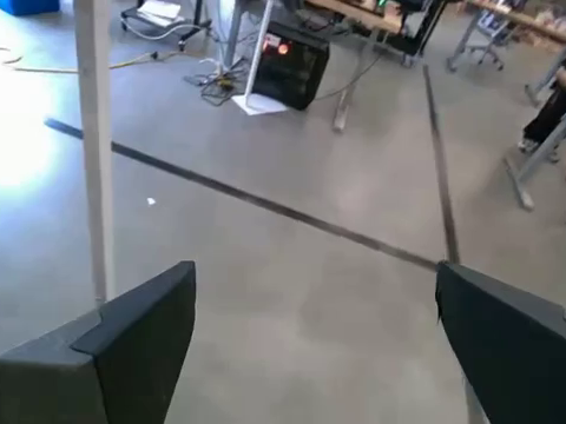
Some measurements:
### Depth reading at the spot at (x=434, y=257)?
2.15 meters.

### I want to know how far the spot at (x=339, y=375) is from the camera.
1.48 meters.

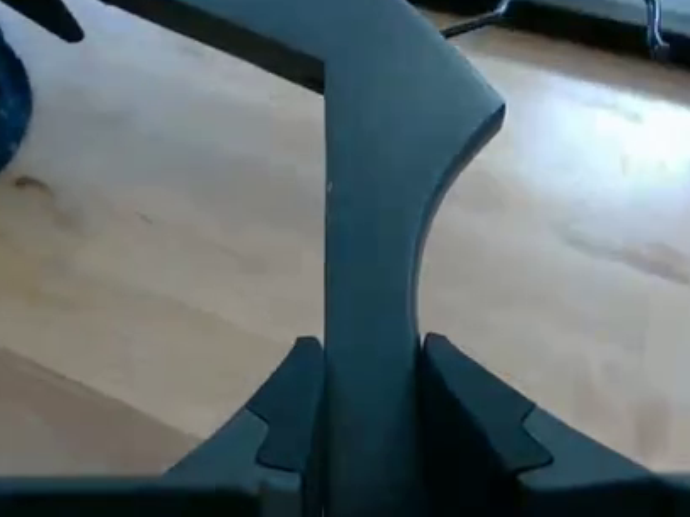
### Depth reading at the spot at (x=548, y=255)?
0.23 meters.

### I want to know how far the spot at (x=300, y=217) is from the camera.
0.24 meters.

